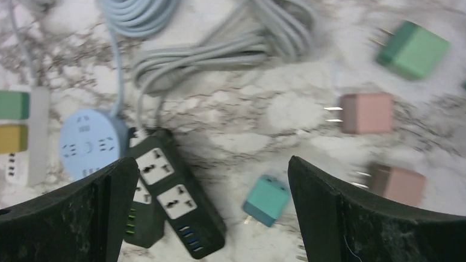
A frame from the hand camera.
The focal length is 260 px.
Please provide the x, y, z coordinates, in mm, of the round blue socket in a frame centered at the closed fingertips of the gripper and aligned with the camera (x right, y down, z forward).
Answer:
(-172, -15, 210)
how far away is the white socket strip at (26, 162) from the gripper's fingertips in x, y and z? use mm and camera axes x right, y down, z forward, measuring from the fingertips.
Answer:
(-294, 32, 250)
